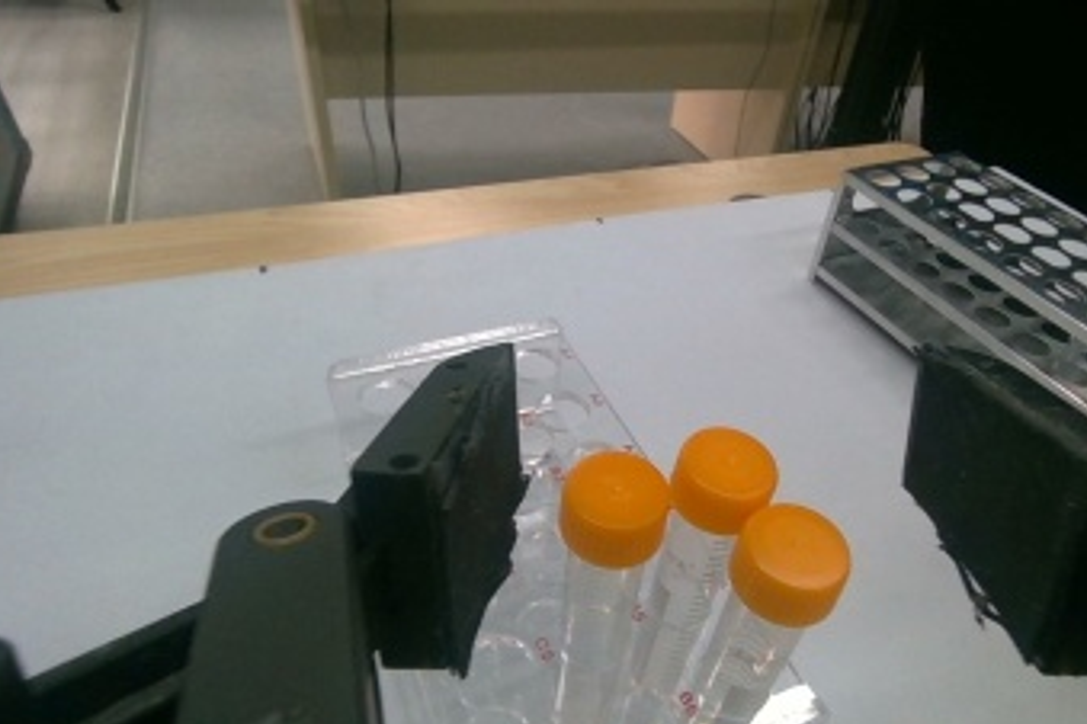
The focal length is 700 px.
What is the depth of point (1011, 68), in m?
1.231
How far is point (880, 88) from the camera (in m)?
1.432
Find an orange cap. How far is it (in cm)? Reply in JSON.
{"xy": [793, 559], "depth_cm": 12.5}
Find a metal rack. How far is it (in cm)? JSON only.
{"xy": [944, 232], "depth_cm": 34.4}
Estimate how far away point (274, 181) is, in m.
1.780
